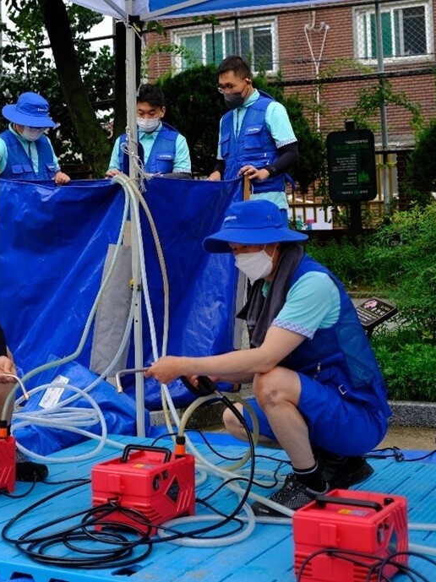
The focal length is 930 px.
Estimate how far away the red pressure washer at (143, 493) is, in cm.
306.1
